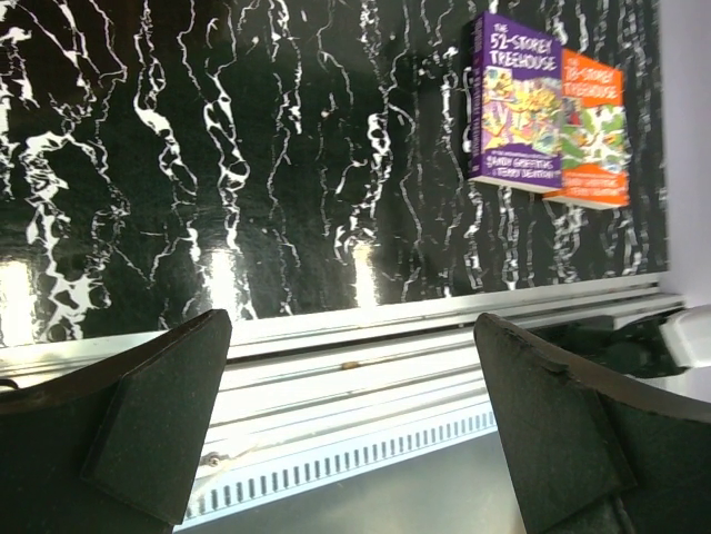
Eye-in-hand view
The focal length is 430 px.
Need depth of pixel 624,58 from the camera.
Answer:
0.670 meters
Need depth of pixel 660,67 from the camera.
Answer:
0.719 meters
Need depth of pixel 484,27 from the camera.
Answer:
0.505 meters
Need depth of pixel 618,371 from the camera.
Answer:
0.490 meters
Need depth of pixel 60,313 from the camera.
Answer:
0.327 meters
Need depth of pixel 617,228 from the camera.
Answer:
0.659 meters
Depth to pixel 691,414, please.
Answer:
0.067 meters
